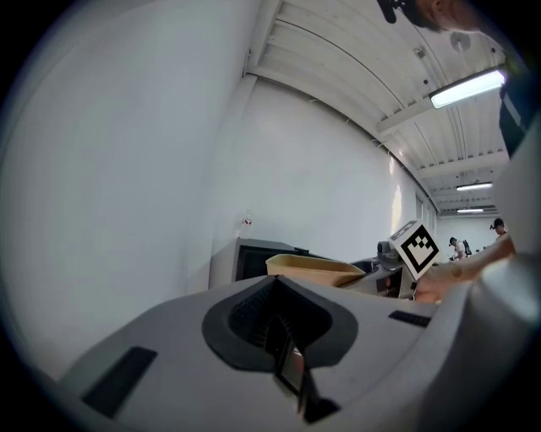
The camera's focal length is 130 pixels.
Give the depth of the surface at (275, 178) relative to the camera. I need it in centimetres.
106.8cm.

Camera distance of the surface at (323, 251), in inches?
46.7in.

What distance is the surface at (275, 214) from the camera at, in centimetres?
105.6cm.

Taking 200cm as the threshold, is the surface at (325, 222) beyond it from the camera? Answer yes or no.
No.

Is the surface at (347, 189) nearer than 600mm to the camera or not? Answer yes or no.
No.

